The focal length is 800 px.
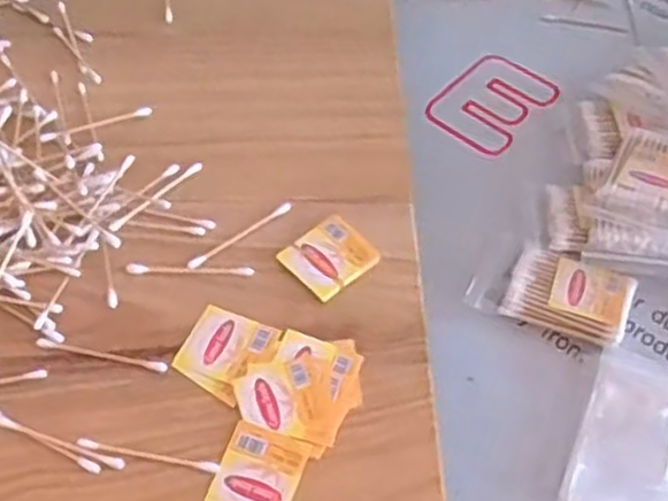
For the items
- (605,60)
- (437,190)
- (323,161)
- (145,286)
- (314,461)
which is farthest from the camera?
(605,60)

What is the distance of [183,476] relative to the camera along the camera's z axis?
387 mm

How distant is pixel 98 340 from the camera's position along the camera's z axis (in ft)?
1.411

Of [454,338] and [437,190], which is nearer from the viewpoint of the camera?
[454,338]

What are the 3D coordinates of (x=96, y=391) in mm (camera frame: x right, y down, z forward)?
(-122, 72, 412)

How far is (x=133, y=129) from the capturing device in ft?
1.671

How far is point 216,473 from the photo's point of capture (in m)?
0.387

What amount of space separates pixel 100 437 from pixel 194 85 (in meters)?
0.248

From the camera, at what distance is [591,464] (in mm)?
439

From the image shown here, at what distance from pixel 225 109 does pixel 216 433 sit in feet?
0.739

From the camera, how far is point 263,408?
0.405m

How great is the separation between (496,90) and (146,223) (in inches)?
11.59

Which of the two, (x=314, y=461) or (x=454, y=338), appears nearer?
(x=314, y=461)

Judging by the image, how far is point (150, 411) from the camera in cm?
40.6

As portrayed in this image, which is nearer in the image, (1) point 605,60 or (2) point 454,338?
(2) point 454,338

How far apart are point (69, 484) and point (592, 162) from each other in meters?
0.378

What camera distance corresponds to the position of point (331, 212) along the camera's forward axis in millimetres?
477

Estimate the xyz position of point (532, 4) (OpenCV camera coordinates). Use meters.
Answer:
(0.165, -0.205, 0.671)

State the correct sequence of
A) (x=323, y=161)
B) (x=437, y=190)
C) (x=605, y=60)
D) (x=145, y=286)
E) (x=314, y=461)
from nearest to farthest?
1. (x=314, y=461)
2. (x=145, y=286)
3. (x=323, y=161)
4. (x=437, y=190)
5. (x=605, y=60)

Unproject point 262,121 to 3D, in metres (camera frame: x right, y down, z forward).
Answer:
(-0.046, -0.084, 0.524)

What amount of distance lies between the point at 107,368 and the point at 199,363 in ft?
0.157

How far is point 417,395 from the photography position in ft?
1.356

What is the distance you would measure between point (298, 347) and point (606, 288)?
0.200 meters
